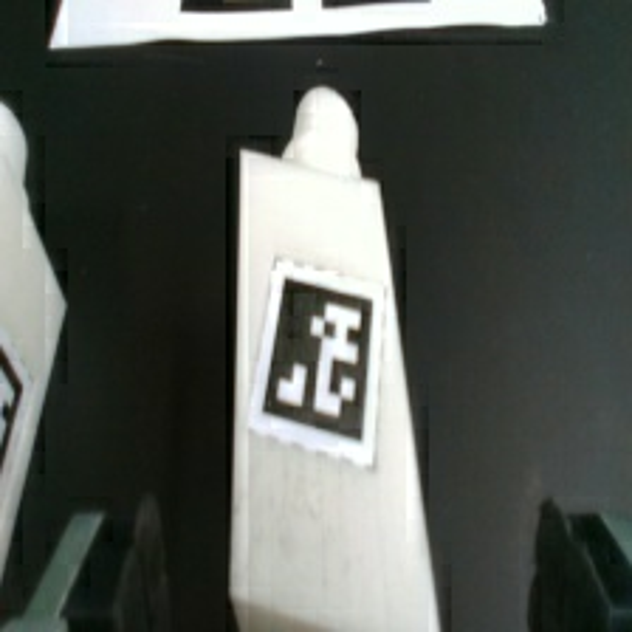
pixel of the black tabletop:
(509, 311)
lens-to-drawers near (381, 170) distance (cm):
can't see any drawers
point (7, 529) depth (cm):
11.1
